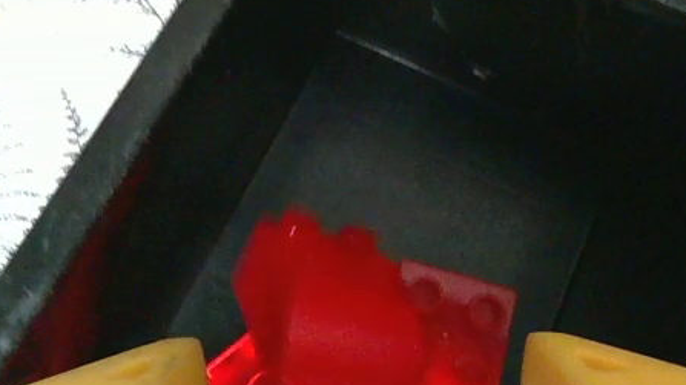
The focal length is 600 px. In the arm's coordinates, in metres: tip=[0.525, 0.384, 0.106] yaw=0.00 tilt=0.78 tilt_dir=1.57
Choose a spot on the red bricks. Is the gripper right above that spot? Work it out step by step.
Red bricks: at (353, 336)
Where the gripper would land: (362, 359)
Gap right in the image: about -0.002 m
Gap up in the image: about 0.005 m
Image right, in the arm's axes = (cos(yaw), sin(yaw)) = (cos(0.00), sin(0.00)) = (1.000, 0.000)
Image up, in the arm's axes = (-sin(yaw), cos(yaw)) = (0.000, 1.000)
Move = gap right * image right + gap up * image up = -0.002 * (1.000, 0.000) + 0.005 * (0.000, 1.000) = (-0.002, 0.005) m
Target = tip + move = (0.525, 0.384) + (-0.002, 0.005) = (0.523, 0.389) m
Length of the move = sqrt((-0.002)^2 + 0.005^2) = 0.005 m
Lined up (within 0.02 m)? 0.005 < 0.02, so yes
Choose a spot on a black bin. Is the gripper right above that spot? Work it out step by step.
Black bin: at (215, 75)
Where the gripper would land: (362, 359)
Gap right in the image: about -0.029 m
Gap up in the image: about 0.056 m
Image right, in the arm's axes = (cos(yaw), sin(yaw)) = (cos(0.00), sin(0.00)) = (1.000, 0.000)
Image up, in the arm's axes = (-sin(yaw), cos(yaw)) = (0.000, 1.000)
Move = gap right * image right + gap up * image up = -0.029 * (1.000, 0.000) + 0.056 * (0.000, 1.000) = (-0.029, 0.056) m
Target = tip + move = (0.525, 0.384) + (-0.029, 0.056) = (0.496, 0.440) m
Length of the move = sqrt((-0.029)^2 + 0.056^2) = 0.063 m
Lined up (within 0.02 m)? 0.063 >= 0.02, so no
